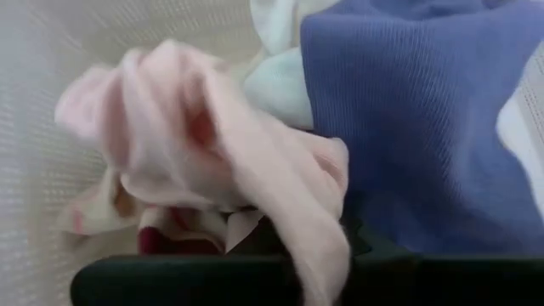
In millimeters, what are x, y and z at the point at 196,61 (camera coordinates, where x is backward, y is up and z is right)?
(-90, 31, -26)

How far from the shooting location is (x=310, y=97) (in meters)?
0.109

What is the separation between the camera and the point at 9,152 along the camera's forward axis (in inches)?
4.07

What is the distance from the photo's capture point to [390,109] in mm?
105

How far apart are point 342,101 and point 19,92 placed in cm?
13.5

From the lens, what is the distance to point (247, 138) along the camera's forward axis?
0.257 feet

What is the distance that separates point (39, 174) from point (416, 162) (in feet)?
0.515

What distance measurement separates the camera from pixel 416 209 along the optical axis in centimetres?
12.6

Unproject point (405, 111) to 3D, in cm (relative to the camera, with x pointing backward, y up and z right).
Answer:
(-10.4, 1.7, 4.9)

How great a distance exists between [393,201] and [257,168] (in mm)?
82

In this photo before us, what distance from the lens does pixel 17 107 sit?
0.367 feet

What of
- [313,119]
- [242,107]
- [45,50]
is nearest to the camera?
[242,107]

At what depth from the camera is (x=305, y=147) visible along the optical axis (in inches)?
3.55

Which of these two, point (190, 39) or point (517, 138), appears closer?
point (190, 39)

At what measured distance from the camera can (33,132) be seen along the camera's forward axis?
116 millimetres

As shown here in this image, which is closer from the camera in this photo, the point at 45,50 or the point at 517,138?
the point at 45,50

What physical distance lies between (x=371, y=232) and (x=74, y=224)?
0.408 feet
